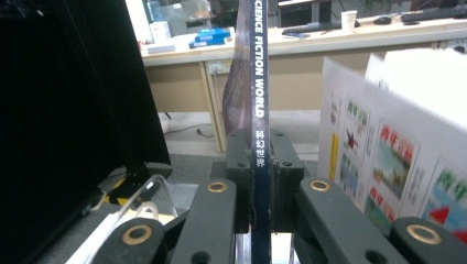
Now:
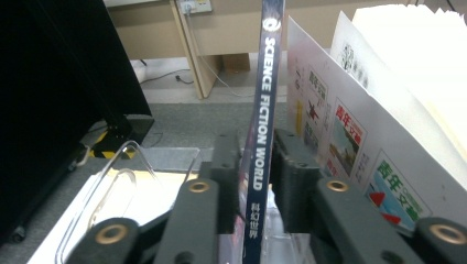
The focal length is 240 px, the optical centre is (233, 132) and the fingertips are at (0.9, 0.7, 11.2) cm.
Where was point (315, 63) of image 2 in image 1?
[354, 90]
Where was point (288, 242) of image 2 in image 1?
out of view
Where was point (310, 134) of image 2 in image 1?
[347, 166]
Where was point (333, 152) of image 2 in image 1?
[377, 177]
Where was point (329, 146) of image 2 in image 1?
[373, 172]
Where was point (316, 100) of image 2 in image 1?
[356, 127]
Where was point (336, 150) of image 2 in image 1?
[382, 173]
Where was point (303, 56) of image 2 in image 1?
[340, 89]
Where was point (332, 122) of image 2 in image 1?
[375, 145]
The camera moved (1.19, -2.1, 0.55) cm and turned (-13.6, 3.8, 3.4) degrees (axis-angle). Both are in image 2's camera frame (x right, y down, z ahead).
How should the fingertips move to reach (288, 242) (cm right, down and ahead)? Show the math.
Same point in image 1: out of view, so can't triangulate
Depth by eye: about 29.8 cm
Right of the camera = (x - centre x) * depth / focal length = (288 - 233) * 29.8 / 240 = 6.8 cm
Down from the camera = (y - centre y) * depth / focal length = (242 - 132) * 29.8 / 240 = 13.7 cm
Offset = (right, down, depth) - fingertips = (6.8, 13.7, 29.8) - (0.9, 0.7, 11.2) = (5.9, 13.0, 18.6) cm
Would closing now pinch that exact spot? no
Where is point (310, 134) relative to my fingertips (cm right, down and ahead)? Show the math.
Same point in image 1: (347, 166)
Lens distortion: small
With the camera's turn undone = (347, 166) rotated by (13.6, -3.8, -3.4) degrees = (328, 102)
Parallax in y = 102 - 134 = -32 px
Pixels from centre = 102 - 132 = -30 px
Depth = (focal length * move down - pixels from centre * move ahead) / parallax = (240 * (-2.1) - (-30) * 0.55) / (-32) = (-504 - (-16.5)) / (-32) = -487.5 / (-32) = 15.2 cm
Right of the camera = (x - centre x) * depth / focal length = (310 - 233) * 15.2 / 240 = 4.9 cm
Down from the camera = (y - centre y) * depth / focal length = (134 - 132) * 15.2 / 240 = 0.1 cm
Offset = (right, down, depth) - fingertips = (4.9, 0.1, 15.2) - (0.9, 0.7, 11.2) = (4.0, -0.6, 4.0) cm
Would closing now pinch that exact spot? no
